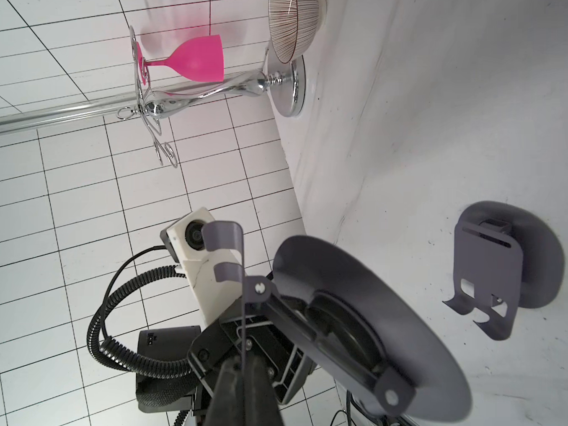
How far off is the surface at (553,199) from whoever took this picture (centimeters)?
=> 22.6 cm
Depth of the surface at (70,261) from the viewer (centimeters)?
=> 63.6 cm
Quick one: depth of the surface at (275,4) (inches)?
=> 18.0 in
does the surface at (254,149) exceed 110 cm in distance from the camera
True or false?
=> false
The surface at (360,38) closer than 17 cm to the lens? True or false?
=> false
